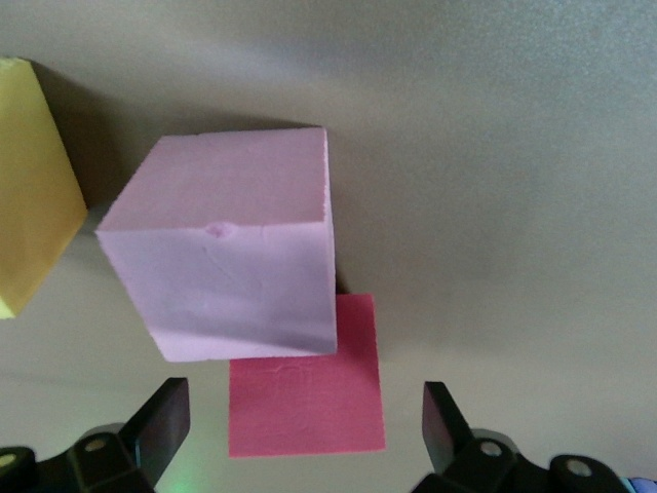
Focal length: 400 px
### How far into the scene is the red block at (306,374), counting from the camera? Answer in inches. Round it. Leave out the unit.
6

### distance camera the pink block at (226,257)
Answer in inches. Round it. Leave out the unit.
4

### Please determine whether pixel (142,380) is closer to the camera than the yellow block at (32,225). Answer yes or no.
No

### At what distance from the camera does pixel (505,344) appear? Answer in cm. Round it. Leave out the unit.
25

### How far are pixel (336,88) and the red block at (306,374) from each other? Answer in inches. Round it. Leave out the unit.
4

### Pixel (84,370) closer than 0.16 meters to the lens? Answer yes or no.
No

